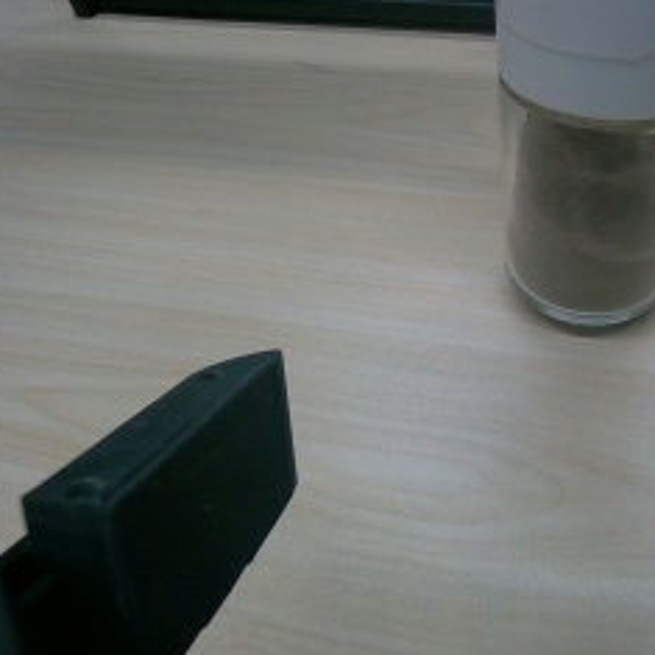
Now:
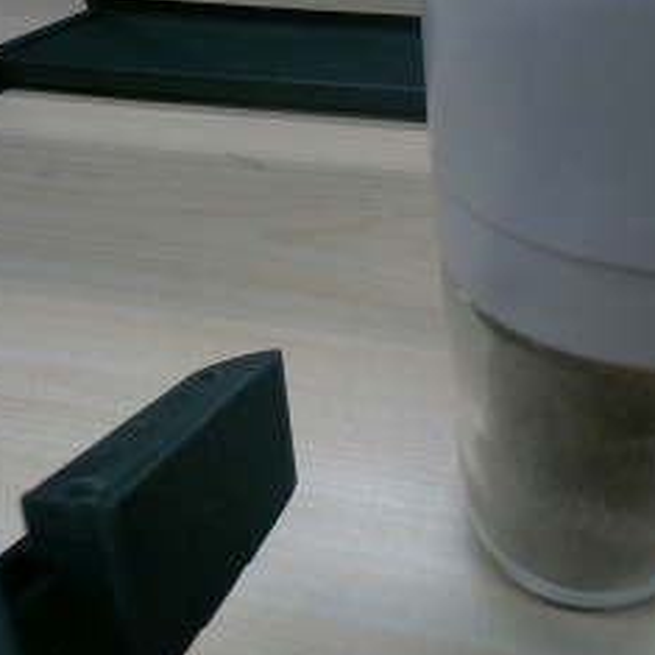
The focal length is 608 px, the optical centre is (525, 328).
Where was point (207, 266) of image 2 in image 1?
[299, 143]
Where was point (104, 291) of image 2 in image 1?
[226, 161]
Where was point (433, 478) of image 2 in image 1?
[484, 269]
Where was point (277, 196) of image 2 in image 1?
[341, 92]
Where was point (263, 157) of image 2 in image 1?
[324, 63]
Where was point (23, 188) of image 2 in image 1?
[140, 91]
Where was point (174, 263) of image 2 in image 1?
[273, 142]
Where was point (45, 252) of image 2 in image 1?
[173, 136]
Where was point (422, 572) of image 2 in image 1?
[481, 318]
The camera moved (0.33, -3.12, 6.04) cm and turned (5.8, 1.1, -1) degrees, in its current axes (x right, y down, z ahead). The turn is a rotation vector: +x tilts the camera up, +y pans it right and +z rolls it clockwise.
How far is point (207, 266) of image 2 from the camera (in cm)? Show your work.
Match in image 1: (299, 143)
Lens distortion: small
Corrected for the turn = (299, 143) rotated by (-5.8, -1.1, 1) degrees = (294, 203)
Parallax in x = 294 - 207 = 87 px
Pixels from centre = 294 - 525 = -231 px
Depth = (focal length * move right - pixels from centre * move ahead) / parallax = (608 * 0.33 - (-231) * 6.04) / 87 = (200.64 - (-1395.24)) / 87 = 1595.88 / 87 = 18.3 cm
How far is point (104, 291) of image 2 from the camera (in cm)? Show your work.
Match in image 1: (226, 161)
Lens distortion: small
Corrected for the turn = (226, 161) rotated by (-5.8, -1.1, 1) degrees = (221, 219)
Parallax in x = 221 - 104 = 117 px
Pixels from centre = 221 - 525 = -304 px
Depth = (focal length * move right - pixels from centre * move ahead) / parallax = (608 * 0.33 - (-304) * 6.04) / 117 = (200.64 - (-1836.16)) / 117 = 2036.8 / 117 = 17.4 cm
